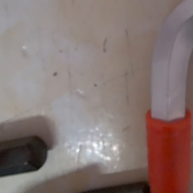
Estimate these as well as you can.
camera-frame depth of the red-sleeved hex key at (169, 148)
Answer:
Somewhere near 70 mm.
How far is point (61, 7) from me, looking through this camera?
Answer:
I'd estimate 80 mm.
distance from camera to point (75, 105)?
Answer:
90 mm.
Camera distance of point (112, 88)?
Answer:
Depth: 84 mm.
